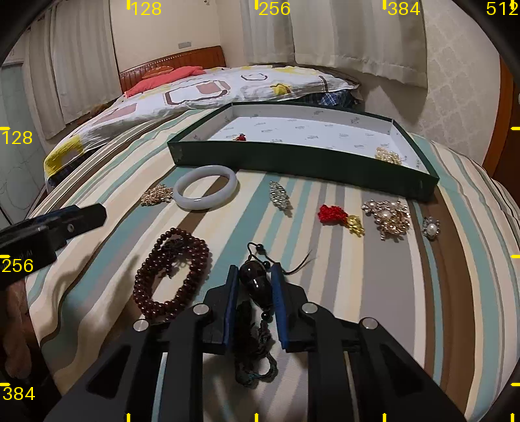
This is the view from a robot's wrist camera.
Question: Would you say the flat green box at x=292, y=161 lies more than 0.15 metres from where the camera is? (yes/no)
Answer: yes

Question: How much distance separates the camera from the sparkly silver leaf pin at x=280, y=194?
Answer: 0.177 metres

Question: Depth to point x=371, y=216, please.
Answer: 0.158 metres

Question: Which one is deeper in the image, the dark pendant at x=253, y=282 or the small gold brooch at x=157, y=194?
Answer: the small gold brooch

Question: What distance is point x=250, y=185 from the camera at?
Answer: 0.202 metres

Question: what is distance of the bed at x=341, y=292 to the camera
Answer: 0.115 metres

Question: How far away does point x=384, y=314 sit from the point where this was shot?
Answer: 0.098 metres

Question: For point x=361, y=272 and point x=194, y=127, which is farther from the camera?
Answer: point x=194, y=127

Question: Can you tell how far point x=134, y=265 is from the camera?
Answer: 0.143 metres

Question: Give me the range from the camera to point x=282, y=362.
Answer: 0.089 metres

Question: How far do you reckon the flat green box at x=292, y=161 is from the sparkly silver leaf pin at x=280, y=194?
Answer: 0.045 metres

